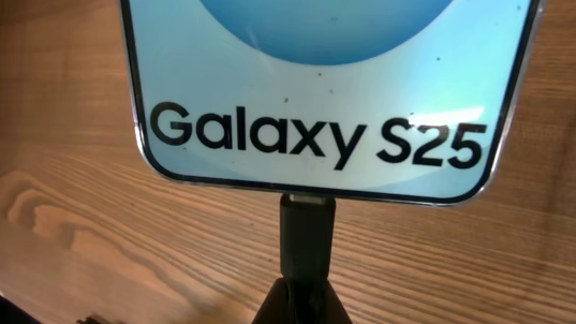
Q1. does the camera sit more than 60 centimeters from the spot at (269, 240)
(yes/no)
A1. No

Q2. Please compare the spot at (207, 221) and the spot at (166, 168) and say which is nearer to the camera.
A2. The spot at (166, 168)

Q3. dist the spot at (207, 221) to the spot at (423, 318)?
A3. 24.9 centimeters

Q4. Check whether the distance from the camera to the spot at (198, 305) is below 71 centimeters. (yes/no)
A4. Yes

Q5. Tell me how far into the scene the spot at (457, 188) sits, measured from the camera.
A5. 5.9 centimeters

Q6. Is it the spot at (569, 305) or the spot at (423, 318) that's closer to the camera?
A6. The spot at (569, 305)

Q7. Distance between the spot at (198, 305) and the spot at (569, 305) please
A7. 35.7 centimeters

